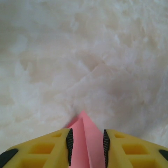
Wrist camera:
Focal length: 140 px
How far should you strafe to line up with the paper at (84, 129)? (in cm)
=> Left 0.6 centimeters.
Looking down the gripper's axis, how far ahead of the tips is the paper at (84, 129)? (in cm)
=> ~9.5 centimeters.
